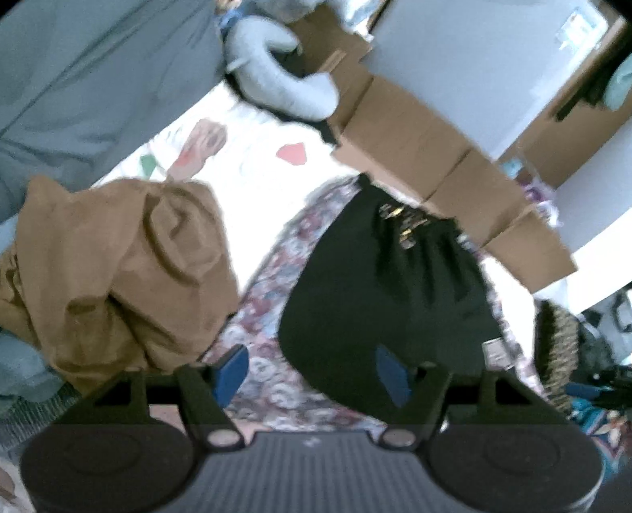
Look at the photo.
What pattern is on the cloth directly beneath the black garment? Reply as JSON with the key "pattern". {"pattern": "floral"}
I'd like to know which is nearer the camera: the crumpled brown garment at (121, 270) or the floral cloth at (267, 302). the crumpled brown garment
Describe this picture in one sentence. A two-fingered gripper with blue tips reaches towards a black garment spread on patterned fabric, with a crumpled brown cloth, a grey neck pillow and an open cardboard box nearby.
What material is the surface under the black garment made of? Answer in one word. Fabric
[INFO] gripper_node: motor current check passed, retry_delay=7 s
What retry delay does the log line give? 7 s
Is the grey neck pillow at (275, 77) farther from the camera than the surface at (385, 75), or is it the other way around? the surface at (385, 75)
